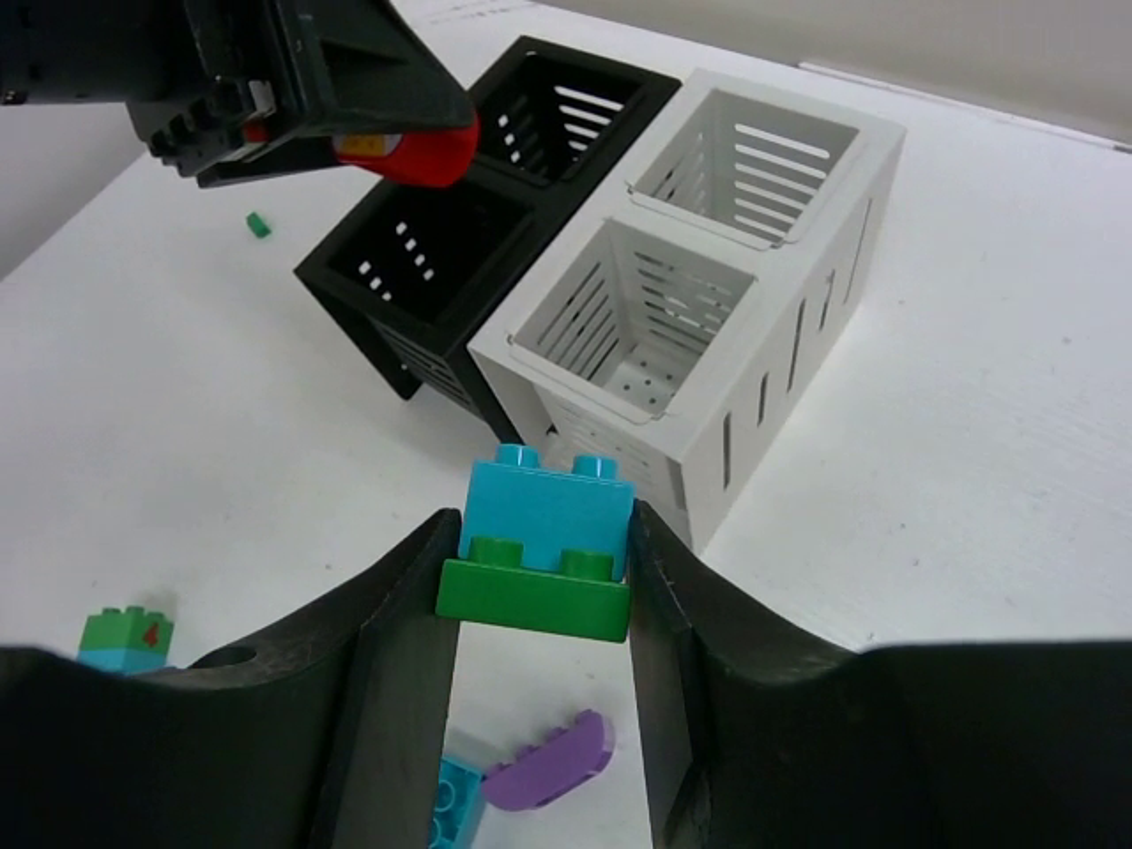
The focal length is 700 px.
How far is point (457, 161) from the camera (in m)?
0.281
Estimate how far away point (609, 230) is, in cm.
32.1
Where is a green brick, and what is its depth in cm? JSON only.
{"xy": [112, 628], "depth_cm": 38.9}
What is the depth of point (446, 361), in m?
0.303
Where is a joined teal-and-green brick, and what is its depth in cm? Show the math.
Pixel: (579, 600)
Edges: (442, 573), (628, 600)
Apparent size = sqrt((628 - 442)^2 + (600 - 573)^2) = 188 px
True size: about 3.1 cm
Distance from the camera = focal length * true size / apparent size = 700 * 3.1 / 188 = 11.5 cm
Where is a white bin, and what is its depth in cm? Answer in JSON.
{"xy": [665, 335], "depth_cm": 37.7}
